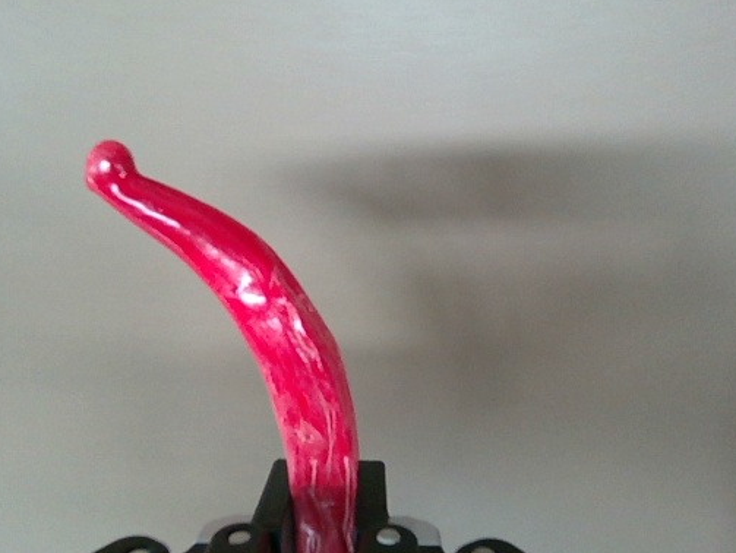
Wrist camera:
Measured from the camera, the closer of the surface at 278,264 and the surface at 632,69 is the surface at 278,264.
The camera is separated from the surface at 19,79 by 25.2cm.
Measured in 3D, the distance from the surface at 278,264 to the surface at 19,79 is 20.6cm.
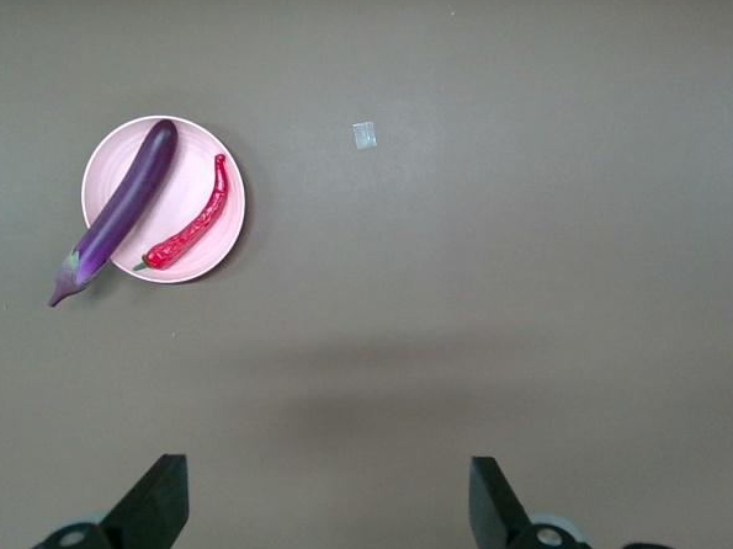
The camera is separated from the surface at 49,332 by 61.3cm.
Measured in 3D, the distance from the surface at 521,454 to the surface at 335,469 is 24.4cm.
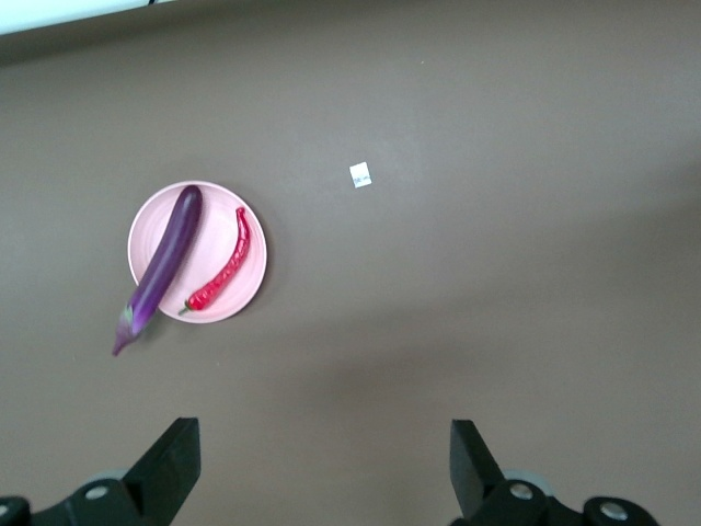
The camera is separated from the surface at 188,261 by 61.6cm.
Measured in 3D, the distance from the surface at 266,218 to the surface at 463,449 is 52.2cm.
